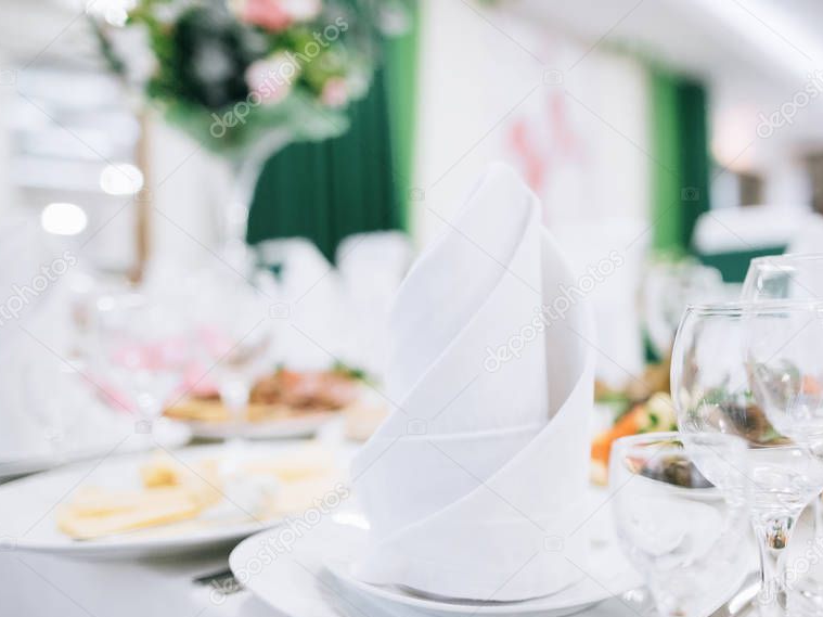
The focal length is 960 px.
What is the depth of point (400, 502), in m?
0.457
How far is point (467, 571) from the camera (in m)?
0.443
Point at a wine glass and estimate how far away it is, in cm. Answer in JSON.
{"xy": [778, 457], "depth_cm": 41.3}
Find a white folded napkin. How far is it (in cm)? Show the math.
Position in the image: (481, 411)
Edges: (462, 598), (509, 168)
Apparent size = sqrt((509 - 462)**2 + (598 - 168)**2) = 433 px
True size ~ 20.6 cm
Depth = focal length * true size / apparent size = 960 * 20.6 / 433 = 45.7 cm
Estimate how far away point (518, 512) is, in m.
0.444
